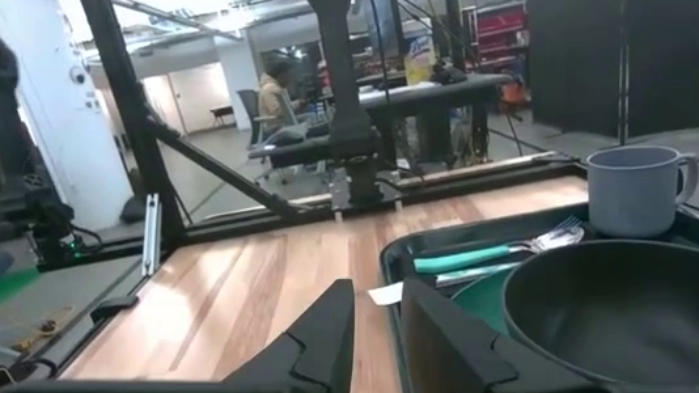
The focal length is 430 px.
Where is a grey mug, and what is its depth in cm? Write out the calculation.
Position in the image: (630, 190)
Edge pixels: (588, 191), (694, 191)
Apparent size = 694 - 588 = 106 px
Physical size ~ 11.2 cm
Depth = focal length * physical size / apparent size = 430 * 11.2 / 106 = 45.4 cm
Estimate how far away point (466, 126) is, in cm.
162.4
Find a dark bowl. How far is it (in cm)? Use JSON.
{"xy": [625, 311], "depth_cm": 30.5}
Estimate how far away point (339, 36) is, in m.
0.684
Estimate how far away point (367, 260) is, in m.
0.586
